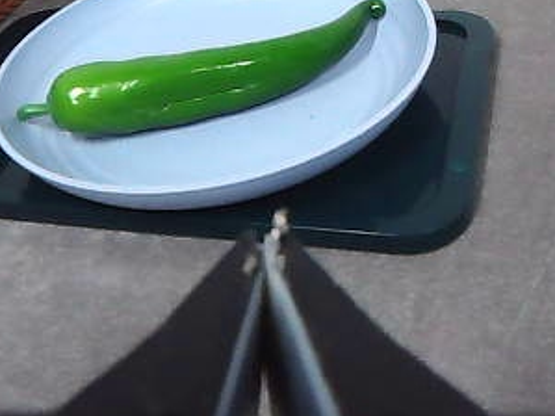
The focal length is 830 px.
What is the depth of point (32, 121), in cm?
37.1
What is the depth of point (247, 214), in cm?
31.7
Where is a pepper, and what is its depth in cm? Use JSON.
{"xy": [199, 77], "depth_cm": 35.6}
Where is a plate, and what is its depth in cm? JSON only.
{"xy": [381, 123], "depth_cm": 31.1}
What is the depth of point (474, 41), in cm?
39.2
